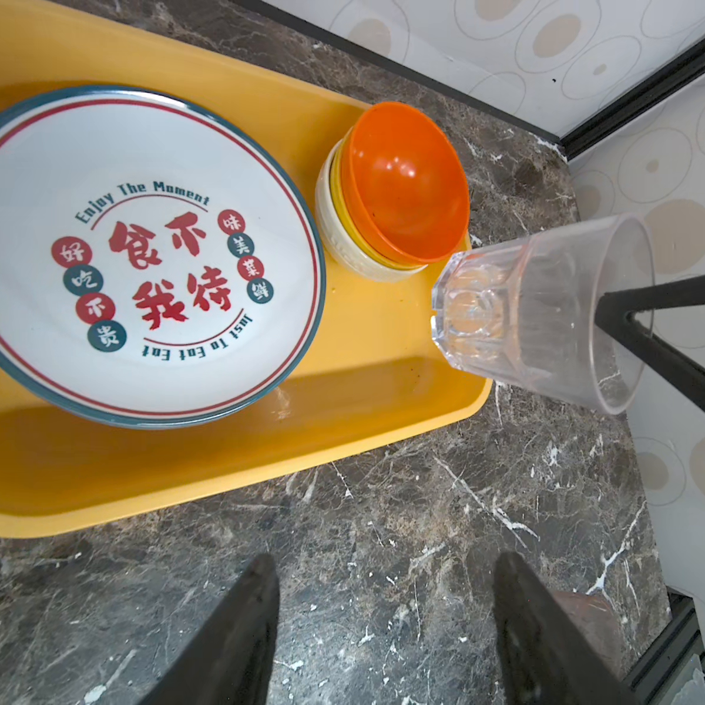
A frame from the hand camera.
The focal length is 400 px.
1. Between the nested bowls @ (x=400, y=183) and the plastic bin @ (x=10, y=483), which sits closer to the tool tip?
plastic bin
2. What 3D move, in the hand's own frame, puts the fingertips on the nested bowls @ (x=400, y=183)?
0.017 m right, 0.059 m up and 0.286 m forward
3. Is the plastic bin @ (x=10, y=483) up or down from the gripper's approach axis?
down
